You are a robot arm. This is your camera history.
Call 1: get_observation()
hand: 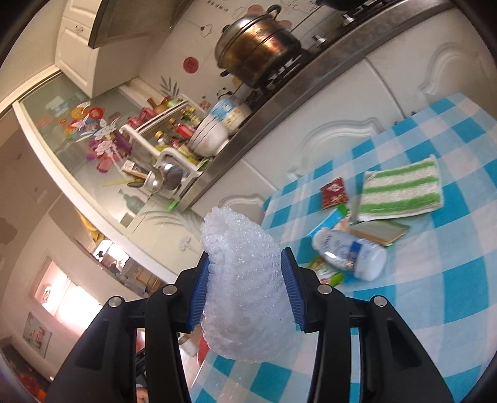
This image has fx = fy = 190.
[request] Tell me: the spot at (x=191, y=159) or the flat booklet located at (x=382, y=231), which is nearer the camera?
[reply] flat booklet located at (x=382, y=231)
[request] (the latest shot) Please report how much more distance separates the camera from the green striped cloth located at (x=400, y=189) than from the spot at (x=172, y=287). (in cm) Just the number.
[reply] 11.8
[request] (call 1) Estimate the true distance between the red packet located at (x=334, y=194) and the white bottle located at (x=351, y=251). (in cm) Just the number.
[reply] 16.8
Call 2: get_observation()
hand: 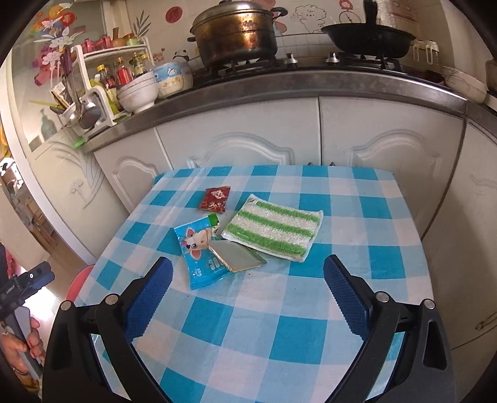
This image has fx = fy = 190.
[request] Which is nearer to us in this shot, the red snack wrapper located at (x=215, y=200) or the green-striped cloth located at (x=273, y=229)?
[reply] green-striped cloth
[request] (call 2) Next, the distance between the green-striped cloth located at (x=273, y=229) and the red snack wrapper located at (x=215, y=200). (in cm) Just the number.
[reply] 14.0
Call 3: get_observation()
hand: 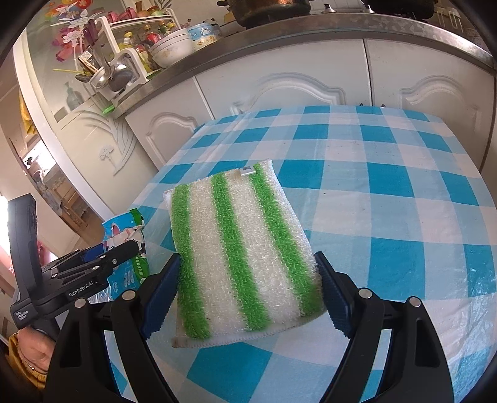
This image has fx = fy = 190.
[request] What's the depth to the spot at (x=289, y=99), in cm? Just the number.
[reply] 38.7
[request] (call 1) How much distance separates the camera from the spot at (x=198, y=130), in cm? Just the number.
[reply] 52.6
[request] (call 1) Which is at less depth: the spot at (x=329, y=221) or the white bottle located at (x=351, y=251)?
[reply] white bottle located at (x=351, y=251)
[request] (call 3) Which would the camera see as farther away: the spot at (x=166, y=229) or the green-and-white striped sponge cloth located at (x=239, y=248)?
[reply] spot at (x=166, y=229)
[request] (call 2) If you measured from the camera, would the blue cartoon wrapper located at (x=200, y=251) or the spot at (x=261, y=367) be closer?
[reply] spot at (x=261, y=367)
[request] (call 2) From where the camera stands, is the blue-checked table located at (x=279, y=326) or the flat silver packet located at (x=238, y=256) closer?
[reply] blue-checked table
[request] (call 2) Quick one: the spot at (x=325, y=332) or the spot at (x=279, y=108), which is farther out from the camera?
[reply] spot at (x=279, y=108)
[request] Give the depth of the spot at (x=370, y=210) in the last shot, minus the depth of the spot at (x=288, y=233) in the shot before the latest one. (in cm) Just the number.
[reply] -9.6
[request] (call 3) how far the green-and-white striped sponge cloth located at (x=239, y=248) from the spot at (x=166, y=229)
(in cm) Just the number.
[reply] 16.6
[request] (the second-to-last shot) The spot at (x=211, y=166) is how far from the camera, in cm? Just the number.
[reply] 49.6
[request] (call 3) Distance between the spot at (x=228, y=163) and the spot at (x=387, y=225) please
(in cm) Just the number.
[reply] 24.1
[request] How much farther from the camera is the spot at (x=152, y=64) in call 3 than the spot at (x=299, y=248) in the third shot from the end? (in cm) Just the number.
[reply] 10.7
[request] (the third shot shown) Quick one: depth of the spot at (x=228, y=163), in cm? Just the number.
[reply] 30.0
